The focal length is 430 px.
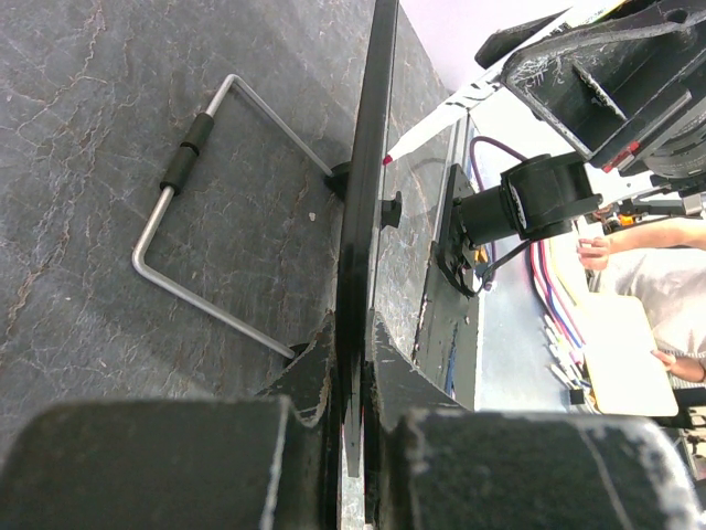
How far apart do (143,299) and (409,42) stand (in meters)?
0.549

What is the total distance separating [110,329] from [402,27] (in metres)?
0.571

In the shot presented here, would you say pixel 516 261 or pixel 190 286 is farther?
pixel 516 261

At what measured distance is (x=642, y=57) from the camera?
20.0cm

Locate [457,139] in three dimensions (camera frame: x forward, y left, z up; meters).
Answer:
(0.662, -0.149, 0.194)

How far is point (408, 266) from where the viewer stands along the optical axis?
1.351ft

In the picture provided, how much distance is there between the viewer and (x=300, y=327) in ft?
0.881

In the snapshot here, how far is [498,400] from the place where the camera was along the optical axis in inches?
19.92

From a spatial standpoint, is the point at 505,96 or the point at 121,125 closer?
the point at 121,125

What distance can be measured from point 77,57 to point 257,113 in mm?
111

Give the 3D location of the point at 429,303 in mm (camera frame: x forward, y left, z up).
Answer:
(426, -69, -36)

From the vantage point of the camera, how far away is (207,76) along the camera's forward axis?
0.260 meters

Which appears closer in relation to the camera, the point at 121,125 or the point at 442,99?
the point at 121,125

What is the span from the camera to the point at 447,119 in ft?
0.609

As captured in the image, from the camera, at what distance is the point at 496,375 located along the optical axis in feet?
1.718

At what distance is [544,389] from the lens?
683 mm

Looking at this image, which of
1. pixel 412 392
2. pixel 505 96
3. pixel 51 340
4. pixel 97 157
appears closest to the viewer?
pixel 412 392

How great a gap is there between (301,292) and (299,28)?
23.5 cm

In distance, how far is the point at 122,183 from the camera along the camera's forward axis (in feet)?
0.648

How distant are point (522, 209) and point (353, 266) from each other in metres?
0.401

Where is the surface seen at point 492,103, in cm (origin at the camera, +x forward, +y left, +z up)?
(76.1, -23.5, 28.8)

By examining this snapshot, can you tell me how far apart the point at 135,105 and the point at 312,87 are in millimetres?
173

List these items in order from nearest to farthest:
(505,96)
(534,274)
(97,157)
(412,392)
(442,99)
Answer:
(412,392), (97,157), (442,99), (505,96), (534,274)
